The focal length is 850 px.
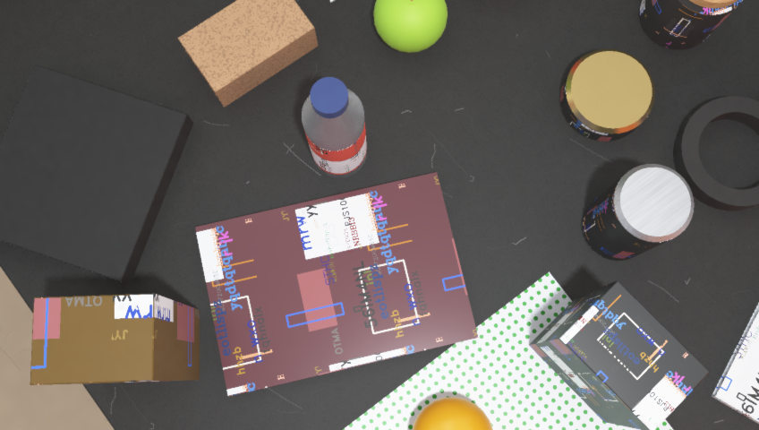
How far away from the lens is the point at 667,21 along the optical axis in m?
0.802

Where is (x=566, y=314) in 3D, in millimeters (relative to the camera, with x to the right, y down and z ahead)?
(165, 88, 750)

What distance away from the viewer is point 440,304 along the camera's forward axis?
2.594 feet

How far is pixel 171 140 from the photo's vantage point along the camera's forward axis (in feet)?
2.630

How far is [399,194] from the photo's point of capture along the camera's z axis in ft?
2.658

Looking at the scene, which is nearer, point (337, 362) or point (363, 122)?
point (363, 122)

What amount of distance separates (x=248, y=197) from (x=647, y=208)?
37.0cm

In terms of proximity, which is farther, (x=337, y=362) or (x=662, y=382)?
(x=337, y=362)

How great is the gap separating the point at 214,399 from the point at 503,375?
0.884 feet

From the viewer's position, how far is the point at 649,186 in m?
0.697

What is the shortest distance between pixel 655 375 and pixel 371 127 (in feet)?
1.166

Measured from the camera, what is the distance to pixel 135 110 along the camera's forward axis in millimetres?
807

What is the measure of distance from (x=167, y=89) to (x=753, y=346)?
61.1 centimetres

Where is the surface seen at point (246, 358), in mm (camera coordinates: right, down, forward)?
(-123, 133, 782)

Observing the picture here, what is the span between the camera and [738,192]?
2.613 feet

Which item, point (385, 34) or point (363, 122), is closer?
point (363, 122)

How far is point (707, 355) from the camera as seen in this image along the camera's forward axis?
0.792 m

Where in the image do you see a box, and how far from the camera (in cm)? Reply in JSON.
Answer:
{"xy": [248, 44], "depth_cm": 80.1}
